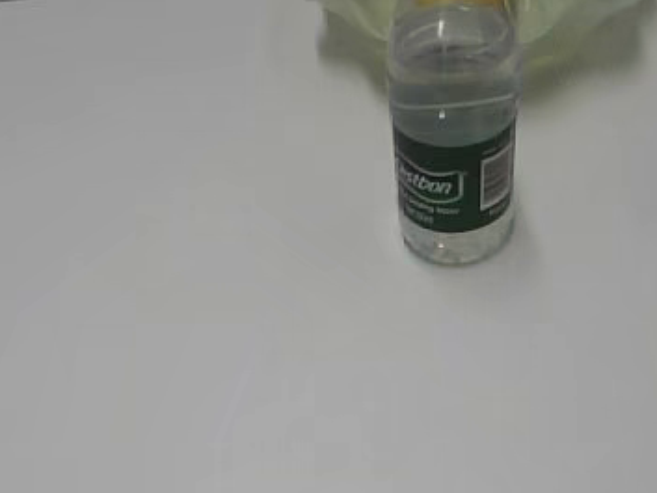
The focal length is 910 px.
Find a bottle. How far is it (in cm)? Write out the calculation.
Location: (455, 45)
Edge pixels: (391, 115), (514, 115)
Size in pixels = 514 - 391 = 123 px
Actual size ≈ 5.4 cm
Depth = focal length · actual size / size in pixels = 910 · 5.4 / 123 = 40.0 cm
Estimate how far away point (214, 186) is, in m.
0.516
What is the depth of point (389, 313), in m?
0.448
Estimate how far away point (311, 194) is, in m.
0.505
